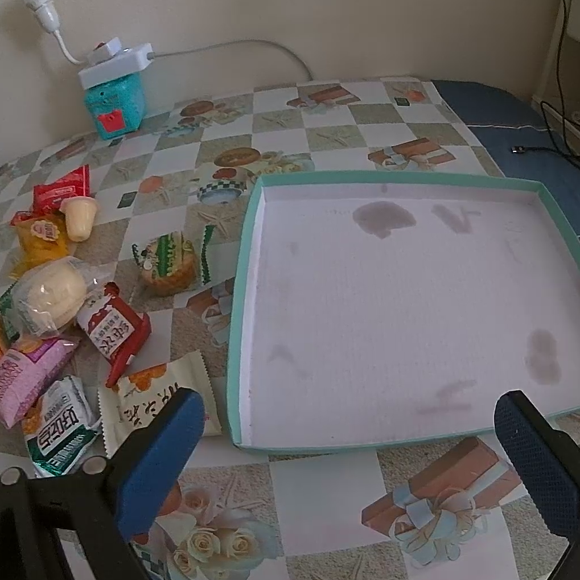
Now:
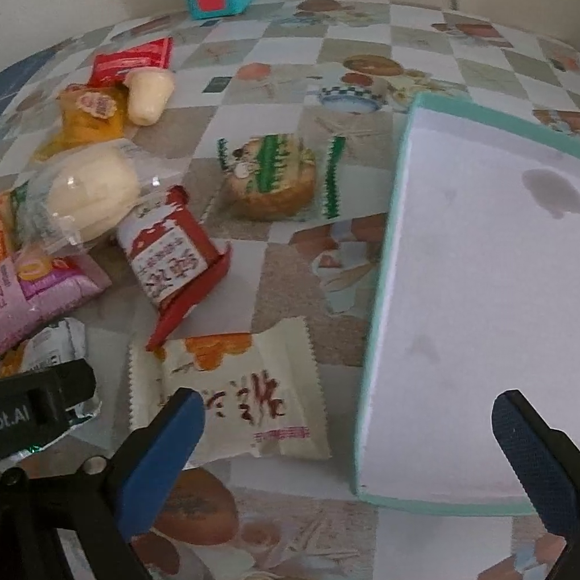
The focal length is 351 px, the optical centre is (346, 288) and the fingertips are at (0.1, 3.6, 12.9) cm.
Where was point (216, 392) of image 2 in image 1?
[150, 402]
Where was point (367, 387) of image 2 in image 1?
[240, 383]
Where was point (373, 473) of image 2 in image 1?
[257, 439]
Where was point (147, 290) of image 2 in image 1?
[101, 350]
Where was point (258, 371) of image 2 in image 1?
[172, 384]
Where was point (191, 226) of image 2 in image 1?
[122, 307]
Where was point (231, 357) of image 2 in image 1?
[156, 379]
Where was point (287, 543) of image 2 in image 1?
[215, 503]
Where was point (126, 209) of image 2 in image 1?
[80, 303]
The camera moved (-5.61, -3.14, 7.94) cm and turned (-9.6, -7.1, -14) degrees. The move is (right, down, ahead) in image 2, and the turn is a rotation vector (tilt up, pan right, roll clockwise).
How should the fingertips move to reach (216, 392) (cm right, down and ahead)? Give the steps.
In image 1: (150, 402)
Lens distortion: large, but it mostly cancels out here
With the camera's turn undone = (150, 402) rotated by (9.6, 7.1, 14) degrees = (195, 295)
Shift in y = 295 - 392 = -97 px
Pixels from centre = 295 - 288 = 7 px
Depth = (focal length * move down - pixels from centre * move ahead) / shift = (351 * (-3.14) - 7 * 7.94) / (-97) = (-1102.14 - 55.58) / (-97) = -1157.72 / (-97) = 11.9 cm
Right of the camera: about -4.8 cm
Down from the camera: about 3.8 cm
From the fingertips = (right, down, depth) - fingertips = (-4.8, 3.8, 11.9) - (0.1, 3.6, 12.9) = (-4.9, 0.2, -1.0) cm
Would the fingertips close on that exact spot? maybe
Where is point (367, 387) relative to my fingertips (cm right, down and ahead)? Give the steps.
In image 1: (240, 383)
Lens distortion: too large to triangulate
Depth: about 13.8 cm
Right of the camera = (x - centre x) * depth / focal length = (367 - 346) * 13.8 / 351 = 0.8 cm
Down from the camera = (y - centre y) * depth / focal length = (387 - 288) * 13.8 / 351 = 3.9 cm
From the fingertips = (right, down, depth) - fingertips = (0.8, 3.9, 13.8) - (0.1, 3.6, 12.9) = (0.7, 0.3, 0.9) cm
Would the fingertips close on that exact spot? maybe
